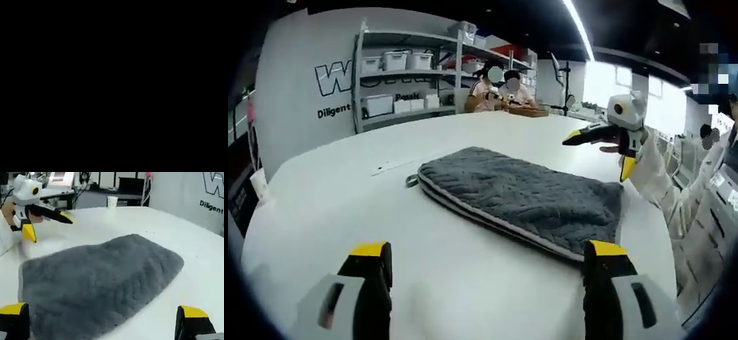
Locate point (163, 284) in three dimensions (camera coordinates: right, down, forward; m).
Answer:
(0.097, 0.054, 0.225)

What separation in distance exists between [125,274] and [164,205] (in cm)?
271.3

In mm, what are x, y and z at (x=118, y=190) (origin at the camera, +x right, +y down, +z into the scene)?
(171, -1520, 2755)

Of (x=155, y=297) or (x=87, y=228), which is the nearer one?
(x=155, y=297)

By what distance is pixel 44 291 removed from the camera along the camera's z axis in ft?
0.557

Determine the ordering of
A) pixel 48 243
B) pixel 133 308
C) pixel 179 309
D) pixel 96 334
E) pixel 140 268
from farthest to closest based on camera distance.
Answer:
pixel 48 243
pixel 140 268
pixel 133 308
pixel 96 334
pixel 179 309

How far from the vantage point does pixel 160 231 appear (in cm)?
54.3

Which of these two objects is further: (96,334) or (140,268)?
(140,268)

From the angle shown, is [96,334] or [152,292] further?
[152,292]

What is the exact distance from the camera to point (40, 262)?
0.228 m

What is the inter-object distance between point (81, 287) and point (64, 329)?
0.076 metres

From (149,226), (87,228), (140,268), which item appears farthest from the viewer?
(149,226)

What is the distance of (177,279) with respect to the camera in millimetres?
268

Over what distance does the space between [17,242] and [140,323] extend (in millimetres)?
408

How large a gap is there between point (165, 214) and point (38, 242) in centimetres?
92.8

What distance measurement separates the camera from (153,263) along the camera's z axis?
0.866 feet

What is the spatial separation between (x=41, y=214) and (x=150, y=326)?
1.285 feet

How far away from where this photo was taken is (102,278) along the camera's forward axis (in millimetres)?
214

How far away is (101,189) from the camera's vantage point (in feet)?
8.911

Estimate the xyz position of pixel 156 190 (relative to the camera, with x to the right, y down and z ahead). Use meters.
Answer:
(0.998, -1.383, 2.427)

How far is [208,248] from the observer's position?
0.457 m

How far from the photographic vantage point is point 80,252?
0.868 feet

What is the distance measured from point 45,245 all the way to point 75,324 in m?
0.282
